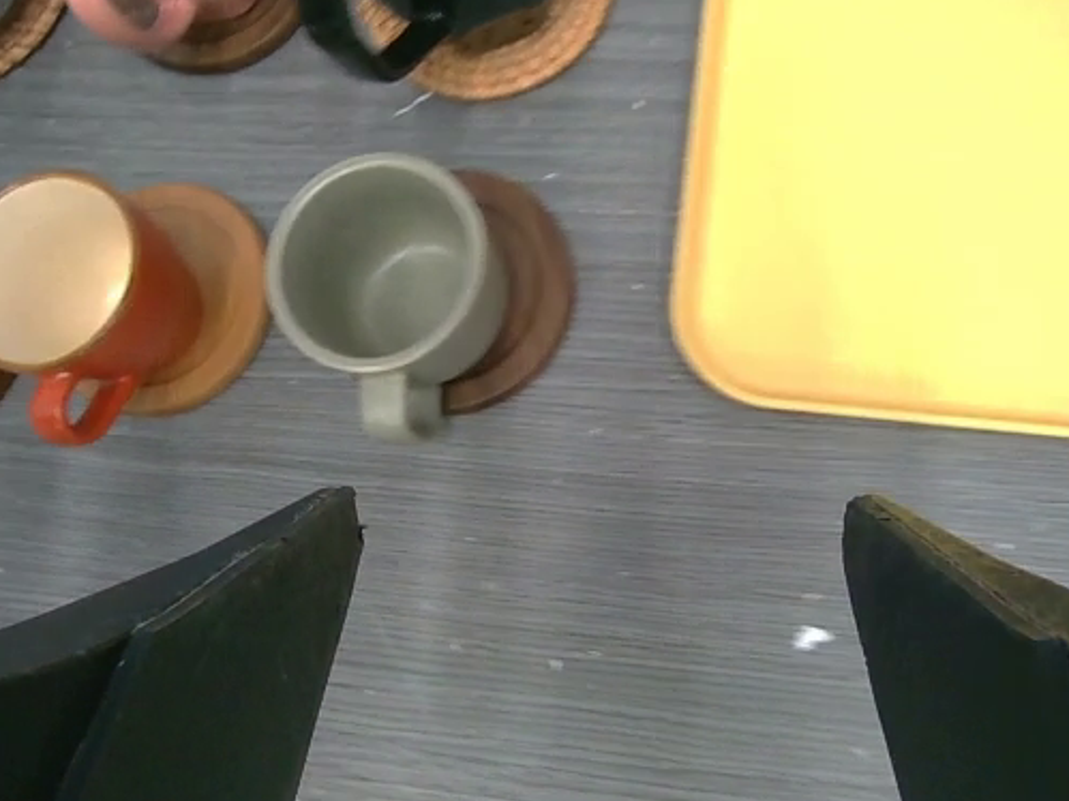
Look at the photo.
Is the right half of the image free of the part of the square yellow tray @ column 995, row 195? -> no
Once the image is turned upside down by a half-turn rotation, is the orange cup @ column 71, row 292 on the right or left of the grey cup @ column 386, row 277? -> right
If a divider is placed between the grey cup @ column 386, row 277 and the orange cup @ column 71, row 292, on which side of it in the image does the grey cup @ column 386, row 277 end up, left or right? -> right
